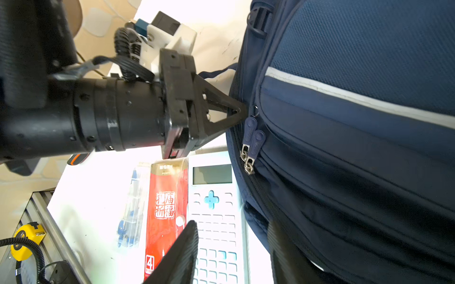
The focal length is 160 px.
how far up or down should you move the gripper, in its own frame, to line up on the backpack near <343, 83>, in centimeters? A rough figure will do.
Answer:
up 7 centimeters
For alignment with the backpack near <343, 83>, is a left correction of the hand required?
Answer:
no
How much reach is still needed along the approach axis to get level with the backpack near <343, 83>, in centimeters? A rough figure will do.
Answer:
7 centimeters
